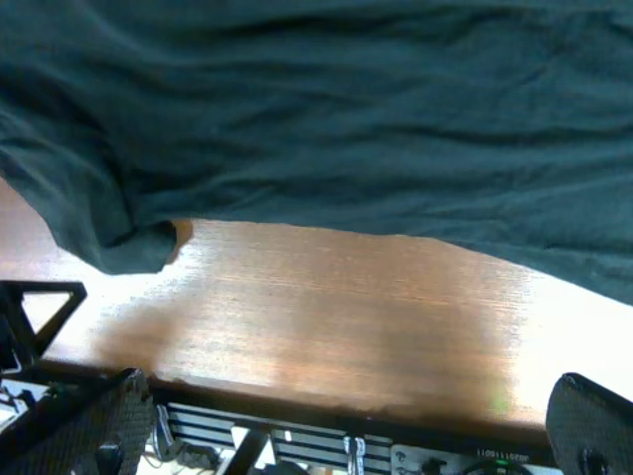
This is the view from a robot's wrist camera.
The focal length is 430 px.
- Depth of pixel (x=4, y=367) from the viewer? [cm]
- roughly 33.7 cm
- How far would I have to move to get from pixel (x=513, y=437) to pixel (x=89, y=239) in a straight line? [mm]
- roughly 443 mm
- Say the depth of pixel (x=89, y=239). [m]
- roughly 0.426 m
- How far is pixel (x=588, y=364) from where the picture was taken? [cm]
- roughly 33.1 cm
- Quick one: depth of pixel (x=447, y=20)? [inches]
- roughly 10.6 in
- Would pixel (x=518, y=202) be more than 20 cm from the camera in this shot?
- yes
